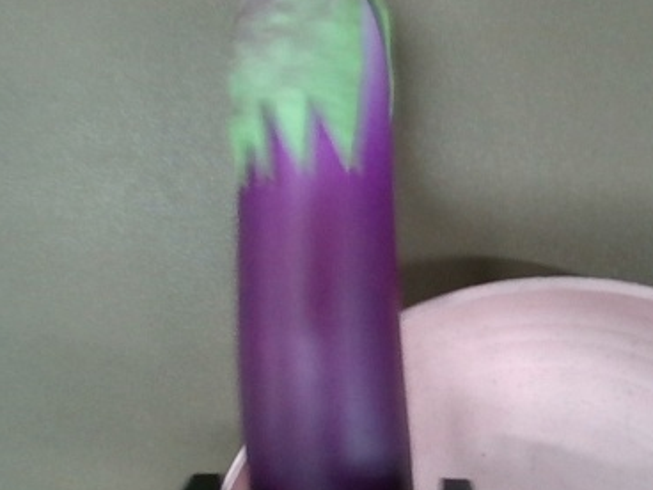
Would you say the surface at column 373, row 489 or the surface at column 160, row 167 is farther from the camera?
Looks like the surface at column 160, row 167.

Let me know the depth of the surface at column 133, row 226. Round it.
Estimated at 22 centimeters.

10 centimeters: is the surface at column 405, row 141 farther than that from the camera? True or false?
True

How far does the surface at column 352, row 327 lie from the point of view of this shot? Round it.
14 centimeters.

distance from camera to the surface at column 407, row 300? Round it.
Around 20 centimeters.

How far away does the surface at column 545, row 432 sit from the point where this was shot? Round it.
It's about 19 centimeters away.

